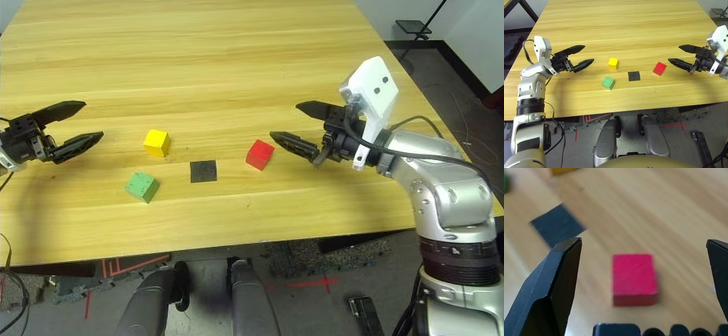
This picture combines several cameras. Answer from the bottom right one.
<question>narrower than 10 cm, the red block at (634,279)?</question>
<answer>yes</answer>
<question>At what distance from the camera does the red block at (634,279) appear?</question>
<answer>It's about 19.9 cm away.</answer>
